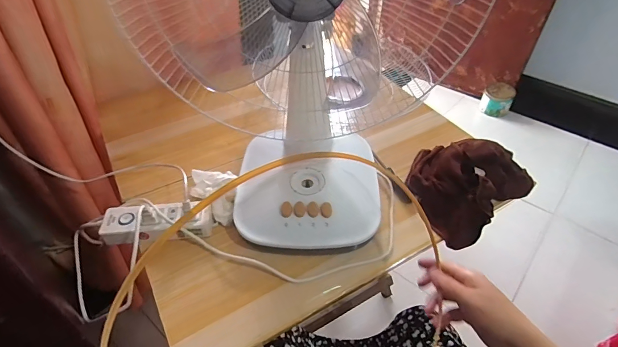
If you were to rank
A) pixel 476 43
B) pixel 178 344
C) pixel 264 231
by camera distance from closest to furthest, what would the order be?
pixel 178 344, pixel 264 231, pixel 476 43

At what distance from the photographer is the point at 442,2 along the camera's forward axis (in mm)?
467

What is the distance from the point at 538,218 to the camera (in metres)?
1.266

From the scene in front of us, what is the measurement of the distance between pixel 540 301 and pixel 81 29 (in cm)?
146.6

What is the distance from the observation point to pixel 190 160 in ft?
2.394

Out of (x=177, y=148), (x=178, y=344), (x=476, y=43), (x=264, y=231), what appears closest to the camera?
(x=178, y=344)

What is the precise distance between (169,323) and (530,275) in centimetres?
116.8

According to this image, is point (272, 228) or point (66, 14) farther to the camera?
point (66, 14)

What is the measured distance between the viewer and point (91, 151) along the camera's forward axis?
747 millimetres

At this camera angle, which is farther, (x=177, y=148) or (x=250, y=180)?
(x=177, y=148)

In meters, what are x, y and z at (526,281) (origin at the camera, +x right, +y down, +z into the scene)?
(0.719, 0.357, 1.199)

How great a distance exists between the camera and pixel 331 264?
22.03 inches

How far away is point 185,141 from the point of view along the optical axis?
77.9 cm

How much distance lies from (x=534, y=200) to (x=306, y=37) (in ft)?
5.954

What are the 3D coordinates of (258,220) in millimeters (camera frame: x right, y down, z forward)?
(-80, 73, 566)

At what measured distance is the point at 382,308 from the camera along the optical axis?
1089 millimetres

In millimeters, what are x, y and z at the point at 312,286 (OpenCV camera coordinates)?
(5, 167, 532)

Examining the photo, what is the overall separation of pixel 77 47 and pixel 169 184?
0.327 m

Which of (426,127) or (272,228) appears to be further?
(426,127)

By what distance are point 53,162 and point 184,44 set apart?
15.50 inches

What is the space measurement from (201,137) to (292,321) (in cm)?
45.2

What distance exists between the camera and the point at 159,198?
65.9 cm

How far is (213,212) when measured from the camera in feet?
2.007
